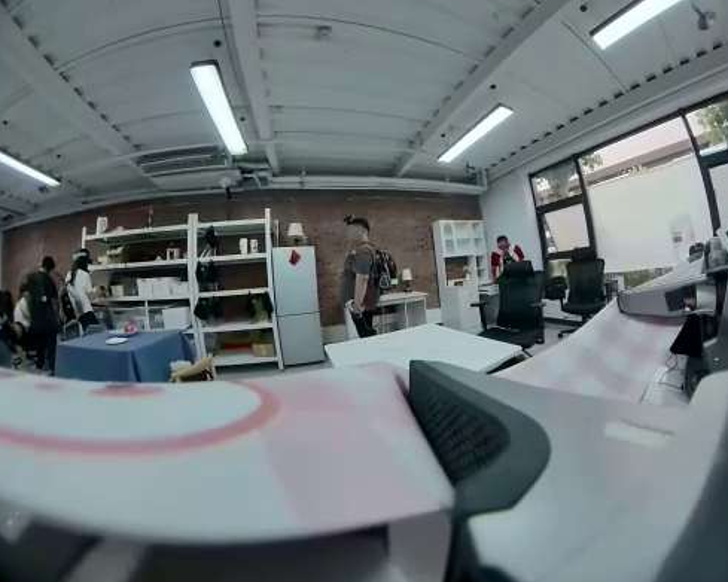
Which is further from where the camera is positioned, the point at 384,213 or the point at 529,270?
the point at 384,213

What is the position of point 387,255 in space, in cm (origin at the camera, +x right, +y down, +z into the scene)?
(23.7, -35.8, 221.6)

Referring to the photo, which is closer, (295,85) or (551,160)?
(295,85)

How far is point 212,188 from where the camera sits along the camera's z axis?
109.31 inches

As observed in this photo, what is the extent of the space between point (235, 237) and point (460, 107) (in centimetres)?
319.0

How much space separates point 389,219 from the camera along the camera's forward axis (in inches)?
135.42

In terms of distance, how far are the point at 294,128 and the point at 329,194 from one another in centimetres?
117.5

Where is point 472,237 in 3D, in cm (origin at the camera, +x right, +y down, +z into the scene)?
(188.1, -90.7, 351.7)

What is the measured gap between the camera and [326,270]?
10.776ft

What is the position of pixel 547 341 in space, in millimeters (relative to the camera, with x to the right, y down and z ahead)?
(2123, 672, 2144)

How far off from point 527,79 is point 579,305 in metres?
2.41

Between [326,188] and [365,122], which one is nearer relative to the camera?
[365,122]

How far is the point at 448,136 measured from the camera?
2317 millimetres

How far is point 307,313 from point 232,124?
211.3cm

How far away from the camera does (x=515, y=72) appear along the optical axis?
3.717 feet

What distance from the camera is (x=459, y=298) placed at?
313.4 cm

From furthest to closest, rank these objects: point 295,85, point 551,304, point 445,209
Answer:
1. point 445,209
2. point 551,304
3. point 295,85

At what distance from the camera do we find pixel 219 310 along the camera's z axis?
2.54 meters

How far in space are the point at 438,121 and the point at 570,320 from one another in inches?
125.99

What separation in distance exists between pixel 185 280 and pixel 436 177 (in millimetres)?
4331

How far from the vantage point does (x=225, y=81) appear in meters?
1.27

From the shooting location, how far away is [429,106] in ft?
5.88

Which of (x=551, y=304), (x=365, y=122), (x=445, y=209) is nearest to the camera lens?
(x=365, y=122)
